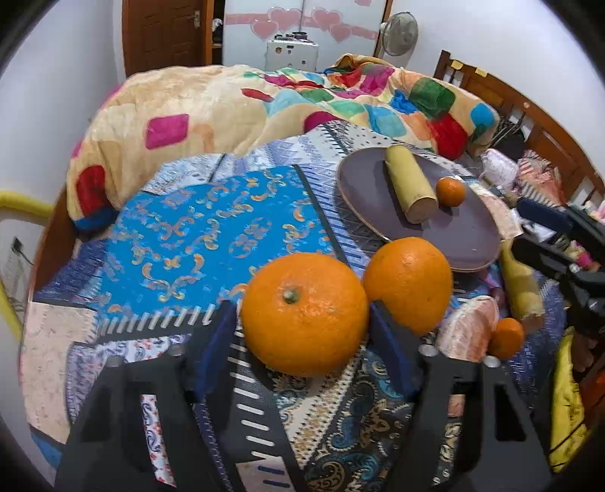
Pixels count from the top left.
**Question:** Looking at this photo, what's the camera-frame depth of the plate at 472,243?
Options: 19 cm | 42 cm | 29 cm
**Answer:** 19 cm

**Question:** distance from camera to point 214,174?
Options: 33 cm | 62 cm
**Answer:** 33 cm

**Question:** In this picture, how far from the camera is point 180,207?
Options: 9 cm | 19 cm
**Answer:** 19 cm

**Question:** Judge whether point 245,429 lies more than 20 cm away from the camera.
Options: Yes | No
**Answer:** No

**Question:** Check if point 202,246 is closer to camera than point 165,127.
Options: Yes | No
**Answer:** Yes

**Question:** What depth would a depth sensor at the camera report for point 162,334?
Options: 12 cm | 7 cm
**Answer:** 12 cm

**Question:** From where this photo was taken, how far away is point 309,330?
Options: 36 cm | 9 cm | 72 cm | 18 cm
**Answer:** 9 cm

